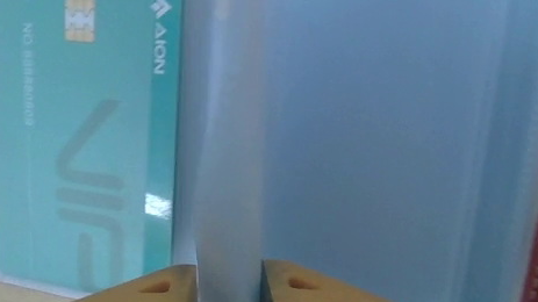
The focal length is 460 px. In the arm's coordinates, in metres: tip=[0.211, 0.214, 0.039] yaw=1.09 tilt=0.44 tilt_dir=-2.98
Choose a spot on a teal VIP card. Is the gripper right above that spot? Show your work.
Teal VIP card: pixel (79, 132)
Spot straight below the gripper: (230, 283)
Error right in the picture ~ -0.047 m
Error up in the picture ~ 0.026 m
Picture right, in the arm's axes = (cos(yaw), sin(yaw)) = (cos(1.09), sin(1.09)) = (0.462, 0.887)
Picture up, in the arm's axes = (-sin(yaw), cos(yaw)) = (-0.887, 0.462)
Move = error right * picture right + error up * picture up = -0.047 * (0.462, 0.887) + 0.026 * (-0.887, 0.462) = (-0.045, -0.030) m
New position = tip + move = (0.211, 0.214) + (-0.045, -0.030) = (0.166, 0.184) m
Distance to move = sqrt((-0.045)**2 + (-0.030)**2) = 0.054 m
Lined up (within 0.02 m)? 0.054 >= 0.02, so no
